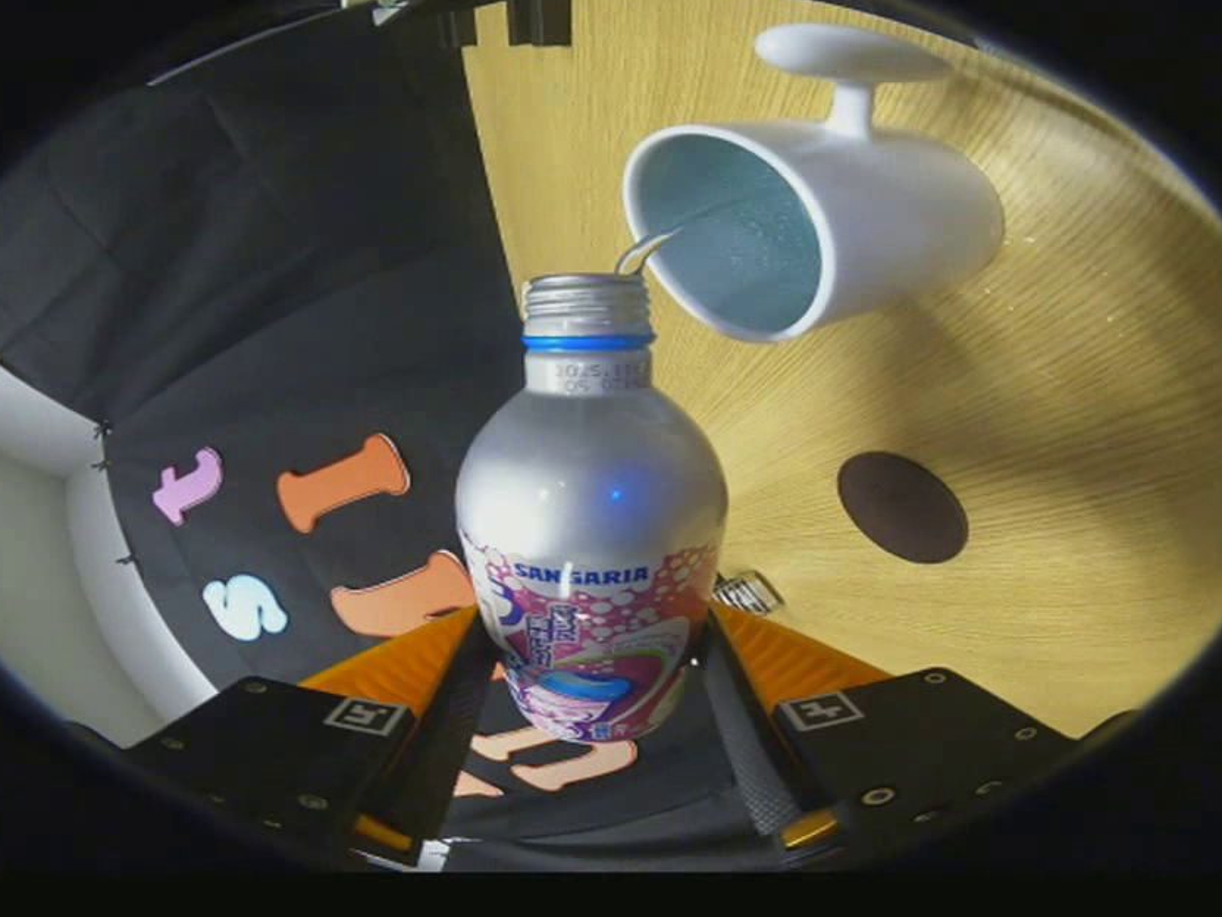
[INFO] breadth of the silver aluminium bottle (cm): 6
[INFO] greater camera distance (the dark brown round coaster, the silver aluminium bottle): dark brown round coaster
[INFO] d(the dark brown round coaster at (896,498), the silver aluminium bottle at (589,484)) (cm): 20
